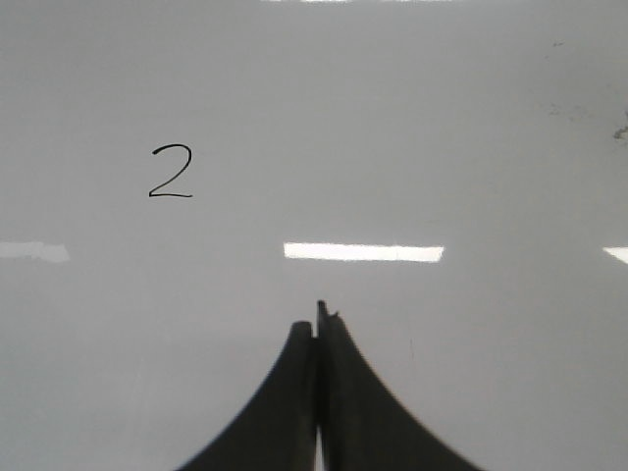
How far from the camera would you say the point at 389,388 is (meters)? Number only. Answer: 0.354
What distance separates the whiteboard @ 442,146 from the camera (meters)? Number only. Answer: 0.382
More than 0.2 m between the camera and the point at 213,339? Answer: yes
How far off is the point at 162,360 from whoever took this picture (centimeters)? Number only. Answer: 36.3
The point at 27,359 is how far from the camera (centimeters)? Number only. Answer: 36.7
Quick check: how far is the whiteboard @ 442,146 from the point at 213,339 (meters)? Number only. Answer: 0.231
